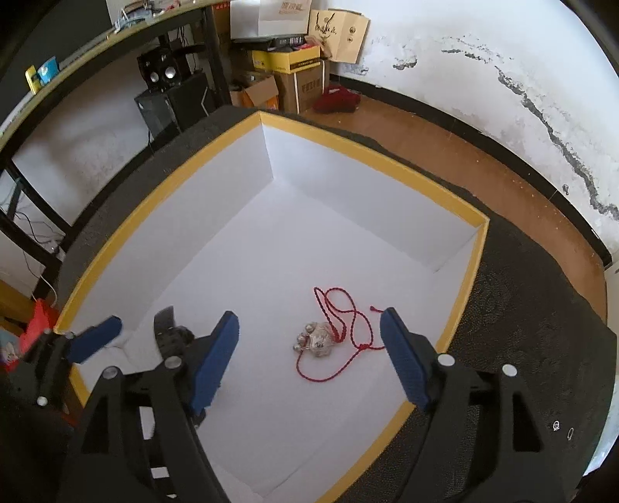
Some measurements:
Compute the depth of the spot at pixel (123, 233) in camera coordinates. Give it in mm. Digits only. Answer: 156
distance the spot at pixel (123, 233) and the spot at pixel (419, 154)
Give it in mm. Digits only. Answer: 1189
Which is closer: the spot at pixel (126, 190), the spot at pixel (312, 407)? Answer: spot at pixel (312, 407)
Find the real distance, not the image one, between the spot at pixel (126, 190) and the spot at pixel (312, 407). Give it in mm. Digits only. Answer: 448
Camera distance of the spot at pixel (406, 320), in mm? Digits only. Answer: 217
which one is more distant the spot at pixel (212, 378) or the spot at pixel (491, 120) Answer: spot at pixel (491, 120)
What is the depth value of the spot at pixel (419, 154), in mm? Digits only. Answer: 1005
